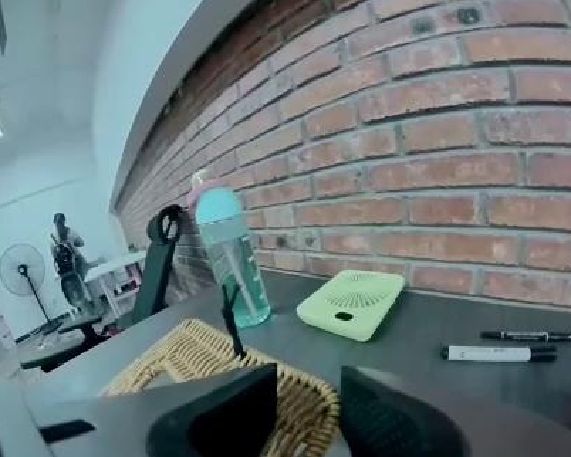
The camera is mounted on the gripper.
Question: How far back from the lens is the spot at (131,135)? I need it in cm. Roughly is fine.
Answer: ~96 cm

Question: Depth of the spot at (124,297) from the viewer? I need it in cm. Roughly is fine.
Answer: ~156 cm

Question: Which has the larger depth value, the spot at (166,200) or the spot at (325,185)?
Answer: the spot at (166,200)

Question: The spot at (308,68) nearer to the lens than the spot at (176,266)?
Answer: yes

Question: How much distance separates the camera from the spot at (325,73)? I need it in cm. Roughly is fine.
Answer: ~37 cm

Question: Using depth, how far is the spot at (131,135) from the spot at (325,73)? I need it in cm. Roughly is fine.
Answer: ~105 cm

